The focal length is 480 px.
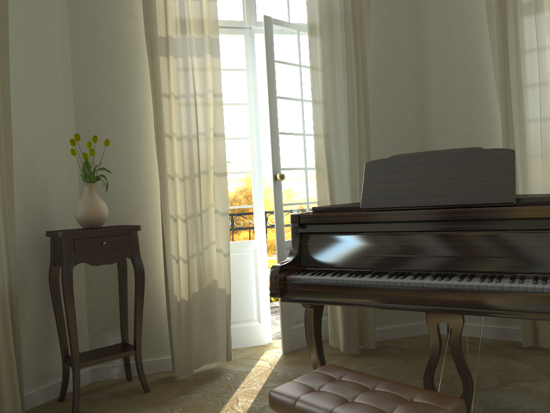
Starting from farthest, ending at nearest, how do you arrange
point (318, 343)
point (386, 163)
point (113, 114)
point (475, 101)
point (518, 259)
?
point (475, 101)
point (113, 114)
point (318, 343)
point (386, 163)
point (518, 259)

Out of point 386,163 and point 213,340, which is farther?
point 213,340

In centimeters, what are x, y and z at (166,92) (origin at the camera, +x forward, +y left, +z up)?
(341, 78, 82)

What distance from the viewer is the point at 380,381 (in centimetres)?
173

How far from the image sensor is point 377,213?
7.69ft

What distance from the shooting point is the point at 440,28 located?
4.01 metres

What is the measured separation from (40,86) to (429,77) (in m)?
3.04

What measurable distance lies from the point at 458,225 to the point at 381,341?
2.08m

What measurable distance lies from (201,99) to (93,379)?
85.6 inches

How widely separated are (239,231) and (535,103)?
2495 mm

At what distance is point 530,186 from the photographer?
142 inches

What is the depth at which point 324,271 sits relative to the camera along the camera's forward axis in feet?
8.06

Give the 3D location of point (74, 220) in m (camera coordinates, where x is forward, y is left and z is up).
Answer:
(3.38, 1.42, -0.10)

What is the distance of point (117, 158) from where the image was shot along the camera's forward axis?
349 cm

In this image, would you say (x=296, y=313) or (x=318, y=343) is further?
(x=296, y=313)

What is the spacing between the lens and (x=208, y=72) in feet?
11.7

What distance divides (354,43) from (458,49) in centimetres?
90

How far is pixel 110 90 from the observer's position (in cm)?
348

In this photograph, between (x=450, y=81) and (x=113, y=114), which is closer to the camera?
(x=113, y=114)

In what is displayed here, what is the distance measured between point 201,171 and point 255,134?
76cm

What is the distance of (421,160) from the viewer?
238cm

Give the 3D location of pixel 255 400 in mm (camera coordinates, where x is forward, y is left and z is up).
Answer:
(2955, 118, -1204)

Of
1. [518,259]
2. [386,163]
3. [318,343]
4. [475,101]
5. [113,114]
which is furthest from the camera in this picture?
[475,101]
